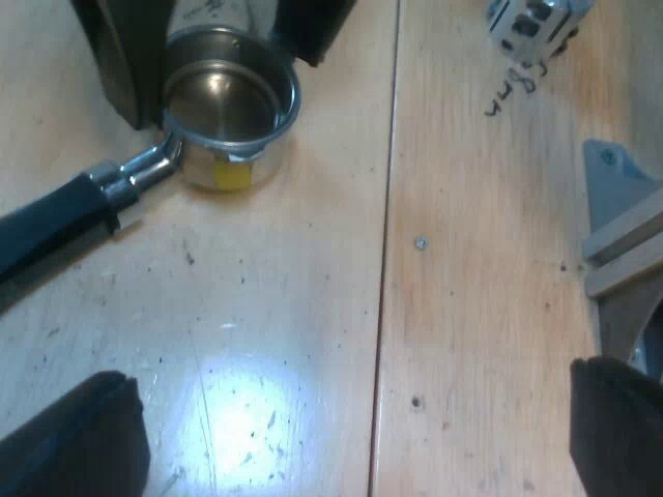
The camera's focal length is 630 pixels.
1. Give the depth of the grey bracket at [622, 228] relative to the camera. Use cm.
26.8 centimeters
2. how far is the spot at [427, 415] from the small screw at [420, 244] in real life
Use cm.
7.4 centimeters
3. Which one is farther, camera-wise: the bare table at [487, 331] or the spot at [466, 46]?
the spot at [466, 46]
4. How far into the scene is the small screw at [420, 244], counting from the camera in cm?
27.8 centimeters
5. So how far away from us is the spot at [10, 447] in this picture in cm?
8.7 centimeters
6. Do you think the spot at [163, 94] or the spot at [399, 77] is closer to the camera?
the spot at [163, 94]
